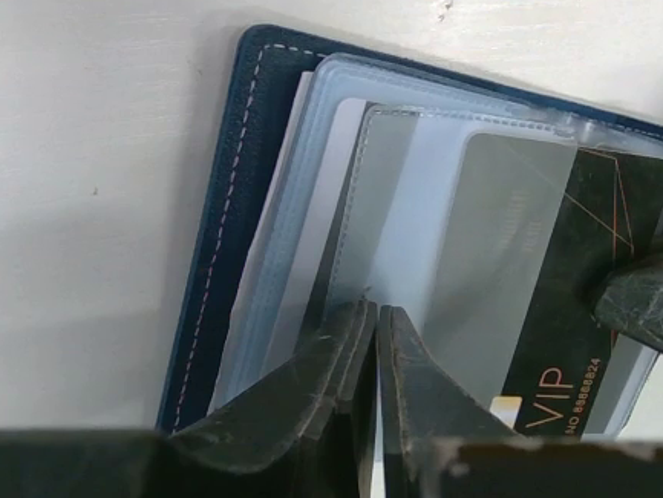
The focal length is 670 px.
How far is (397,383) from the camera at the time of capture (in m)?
0.094

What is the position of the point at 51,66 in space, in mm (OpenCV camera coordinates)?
(-47, -31, 116)

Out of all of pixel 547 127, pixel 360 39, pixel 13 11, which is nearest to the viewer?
pixel 13 11

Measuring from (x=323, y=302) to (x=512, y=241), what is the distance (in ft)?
0.166

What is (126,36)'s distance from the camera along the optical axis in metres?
0.118

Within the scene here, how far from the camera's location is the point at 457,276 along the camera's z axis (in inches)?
6.33

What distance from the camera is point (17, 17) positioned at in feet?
0.364

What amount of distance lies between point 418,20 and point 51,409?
0.364 ft

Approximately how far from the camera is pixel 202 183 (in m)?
0.135

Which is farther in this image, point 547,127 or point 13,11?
point 547,127

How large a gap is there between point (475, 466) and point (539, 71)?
0.141 m

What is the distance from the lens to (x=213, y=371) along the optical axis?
14.9 cm

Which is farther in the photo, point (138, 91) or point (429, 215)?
point (429, 215)

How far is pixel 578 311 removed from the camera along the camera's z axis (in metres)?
0.180

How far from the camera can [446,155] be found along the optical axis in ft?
0.483

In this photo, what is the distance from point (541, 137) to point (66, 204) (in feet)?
0.344

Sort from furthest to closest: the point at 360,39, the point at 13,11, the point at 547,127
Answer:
the point at 547,127, the point at 360,39, the point at 13,11

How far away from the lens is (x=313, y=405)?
8.8 cm

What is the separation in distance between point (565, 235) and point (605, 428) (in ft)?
0.253

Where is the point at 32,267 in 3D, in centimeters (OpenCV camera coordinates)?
(-5.5, 0.3, 12.9)

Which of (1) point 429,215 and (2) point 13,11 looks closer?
(2) point 13,11

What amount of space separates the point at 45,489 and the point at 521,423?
17.3cm

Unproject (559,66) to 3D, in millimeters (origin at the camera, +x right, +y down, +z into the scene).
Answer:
(55, -44, 156)
